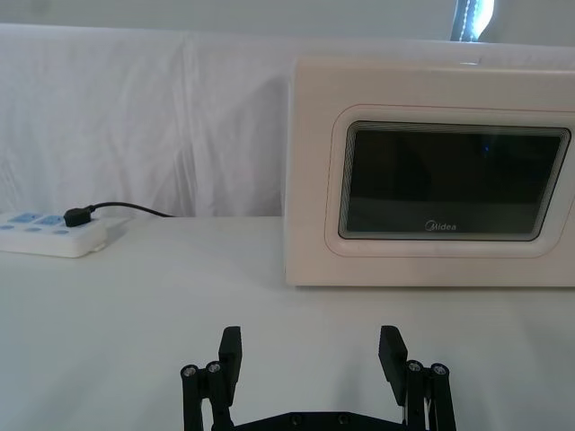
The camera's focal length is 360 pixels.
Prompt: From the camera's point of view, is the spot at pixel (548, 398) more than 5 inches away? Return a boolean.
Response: true

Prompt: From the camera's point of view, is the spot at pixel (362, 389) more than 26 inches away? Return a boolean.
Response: false

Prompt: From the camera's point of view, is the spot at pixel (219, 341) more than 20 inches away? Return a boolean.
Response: false

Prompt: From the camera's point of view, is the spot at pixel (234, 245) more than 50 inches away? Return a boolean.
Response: false

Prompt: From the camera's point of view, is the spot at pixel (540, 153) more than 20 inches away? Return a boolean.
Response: false

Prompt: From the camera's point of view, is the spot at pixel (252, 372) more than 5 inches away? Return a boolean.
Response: true

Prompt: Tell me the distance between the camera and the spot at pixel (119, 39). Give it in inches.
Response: Its depth is about 22.6 inches.

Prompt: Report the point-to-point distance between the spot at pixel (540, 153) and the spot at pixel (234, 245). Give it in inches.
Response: I get 15.3 inches.

